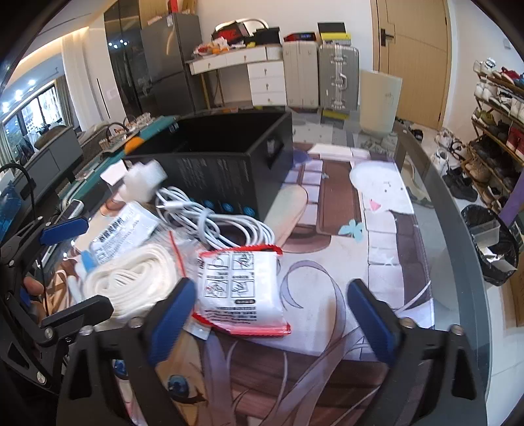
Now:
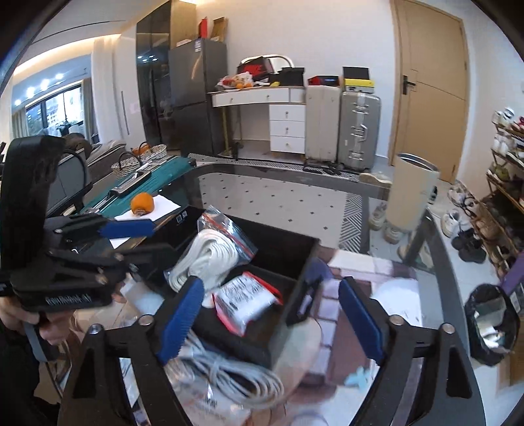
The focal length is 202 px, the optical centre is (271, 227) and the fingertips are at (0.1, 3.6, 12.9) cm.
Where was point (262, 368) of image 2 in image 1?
[250, 218]
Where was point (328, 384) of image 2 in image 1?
[321, 234]
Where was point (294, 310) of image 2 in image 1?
[261, 148]
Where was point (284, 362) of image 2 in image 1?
[273, 217]
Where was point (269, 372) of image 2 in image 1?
[258, 222]
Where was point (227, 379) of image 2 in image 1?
[215, 229]
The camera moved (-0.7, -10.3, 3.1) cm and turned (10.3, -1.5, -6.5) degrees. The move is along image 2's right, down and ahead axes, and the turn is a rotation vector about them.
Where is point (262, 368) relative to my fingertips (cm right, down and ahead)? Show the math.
Match in image 1: (250, 218)
Lens distortion: too large to triangulate
Depth by eye ≈ 14.4 cm
Right of the camera ≈ -0.8 cm
Down from the camera ≈ 12.2 cm
From the fingertips = (right, down, depth) - fingertips = (-0.8, 12.2, 14.4) - (0.1, 3.6, 12.9) = (-0.9, 8.6, 1.5) cm
Between the fingers? no
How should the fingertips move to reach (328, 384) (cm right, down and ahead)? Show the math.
Match in image 1: (321, 234)
Lens distortion: too large to triangulate
Depth by eye ≈ 13.8 cm
Right of the camera ≈ 5.3 cm
Down from the camera ≈ 14.5 cm
From the fingertips = (right, down, depth) - fingertips = (5.3, 14.5, 13.8) - (0.1, 3.6, 12.9) = (5.2, 10.9, 0.9) cm
Between the fingers? no
